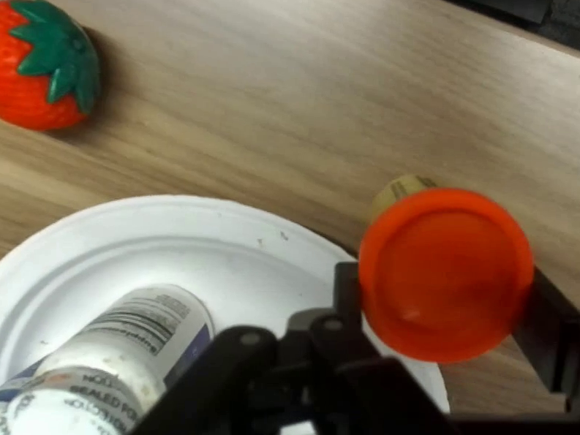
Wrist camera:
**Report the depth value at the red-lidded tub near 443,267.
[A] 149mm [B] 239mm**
A

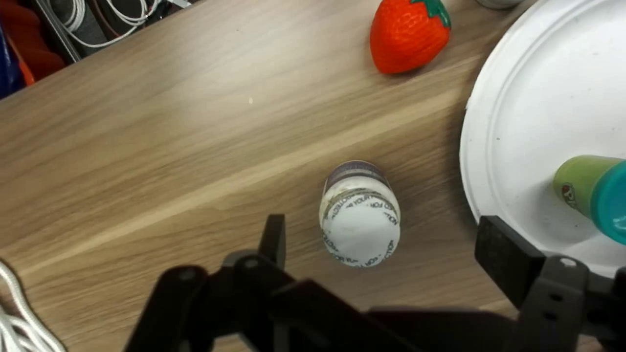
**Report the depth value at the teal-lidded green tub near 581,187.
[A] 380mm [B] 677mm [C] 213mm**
C

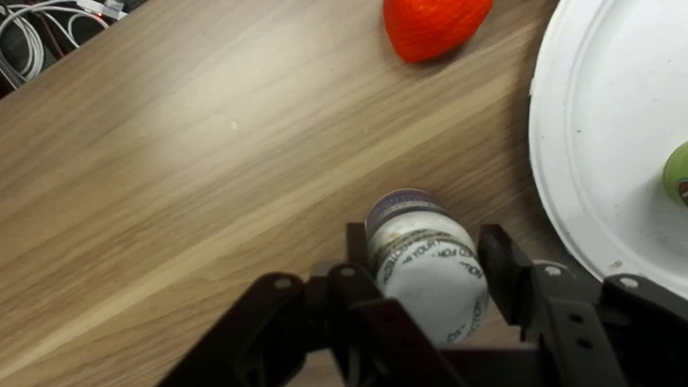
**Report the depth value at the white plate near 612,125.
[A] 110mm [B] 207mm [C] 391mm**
B

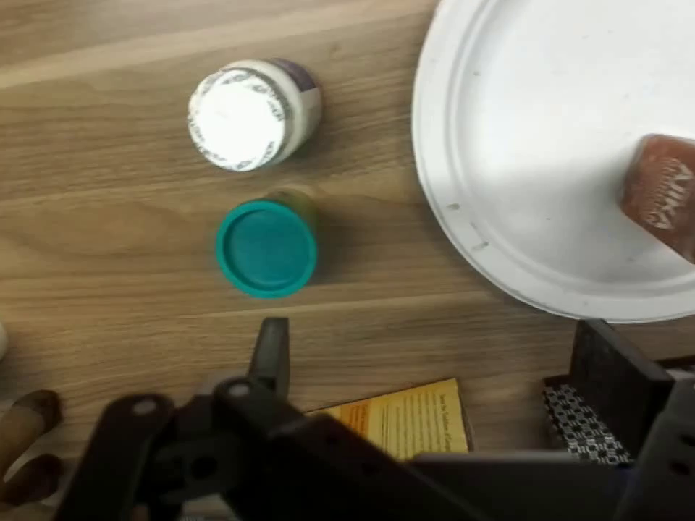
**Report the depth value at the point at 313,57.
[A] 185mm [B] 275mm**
B

